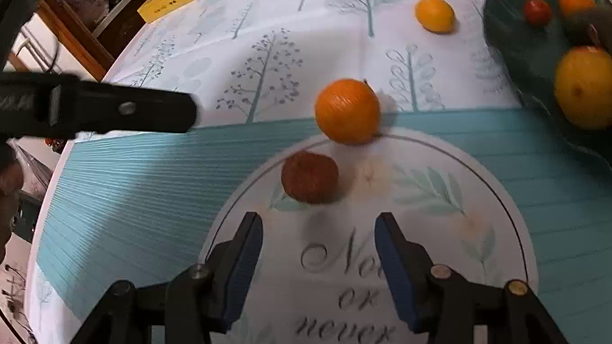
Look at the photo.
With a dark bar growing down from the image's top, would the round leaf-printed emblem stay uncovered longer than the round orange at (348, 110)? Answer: yes
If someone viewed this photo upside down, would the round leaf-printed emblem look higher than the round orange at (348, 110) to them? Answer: yes
